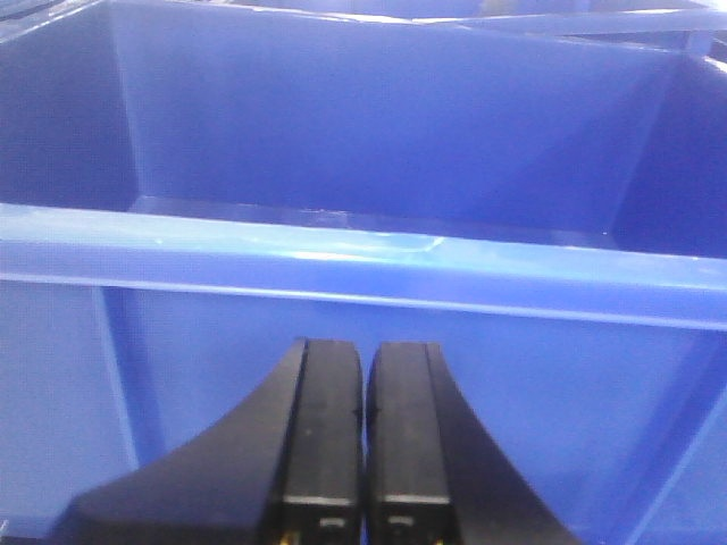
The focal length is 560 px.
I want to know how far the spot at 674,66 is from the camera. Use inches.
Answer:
Somewhere near 17.4 inches.
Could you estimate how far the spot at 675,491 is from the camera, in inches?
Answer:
That's 8.9 inches.
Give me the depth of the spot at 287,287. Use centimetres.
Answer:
15.0 centimetres, roughly.
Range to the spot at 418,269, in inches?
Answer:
Roughly 5.7 inches from the viewpoint.
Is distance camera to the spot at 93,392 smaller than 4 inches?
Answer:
no
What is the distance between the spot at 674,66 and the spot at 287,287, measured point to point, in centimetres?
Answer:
About 42.6 centimetres apart.
